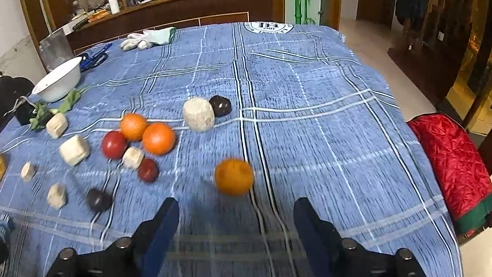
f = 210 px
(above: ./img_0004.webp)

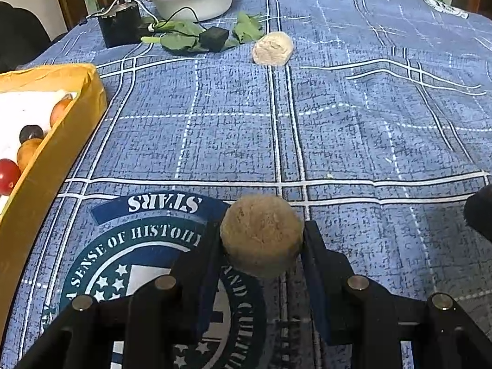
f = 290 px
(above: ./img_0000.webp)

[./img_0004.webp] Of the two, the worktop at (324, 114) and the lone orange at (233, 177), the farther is the worktop.
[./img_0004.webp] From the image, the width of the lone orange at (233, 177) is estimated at 3.2 centimetres.
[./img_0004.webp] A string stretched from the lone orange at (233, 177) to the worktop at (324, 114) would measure 14.1 centimetres.
